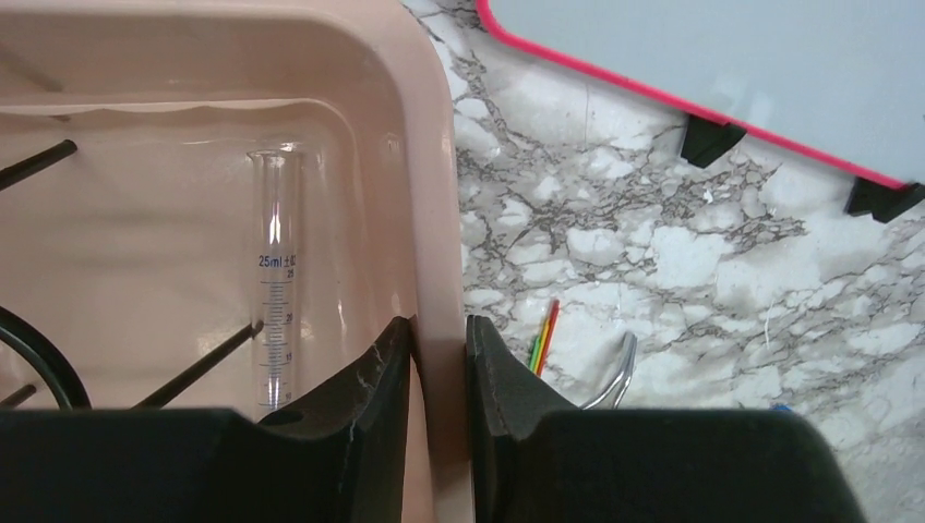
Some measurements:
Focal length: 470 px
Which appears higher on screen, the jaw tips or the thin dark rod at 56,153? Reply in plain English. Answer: In the image, the thin dark rod at 56,153 appears higher than the jaw tips.
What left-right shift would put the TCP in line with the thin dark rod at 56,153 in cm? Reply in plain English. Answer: The TCP must translate sideways to align with the thin dark rod at 56,153, by 16.8 centimeters left.
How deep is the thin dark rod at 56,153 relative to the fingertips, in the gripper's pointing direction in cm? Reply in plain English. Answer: To be level with the thin dark rod at 56,153, the gripper must still advance 8.6 centimeters.
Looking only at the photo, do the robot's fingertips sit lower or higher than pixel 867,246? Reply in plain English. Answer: In the photo, the robot's fingertips appear lower than pixel 867,246.
